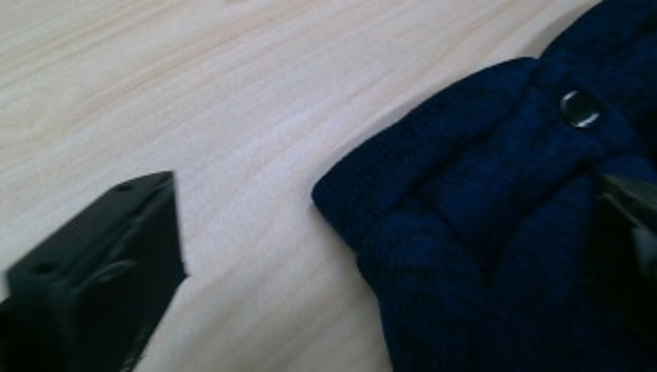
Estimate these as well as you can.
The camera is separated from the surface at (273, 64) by 16 centimeters.
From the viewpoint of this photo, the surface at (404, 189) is 12 centimeters away.
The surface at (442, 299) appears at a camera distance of 10 centimeters.
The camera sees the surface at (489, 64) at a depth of 17 centimeters.
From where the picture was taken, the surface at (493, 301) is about 11 centimeters away.
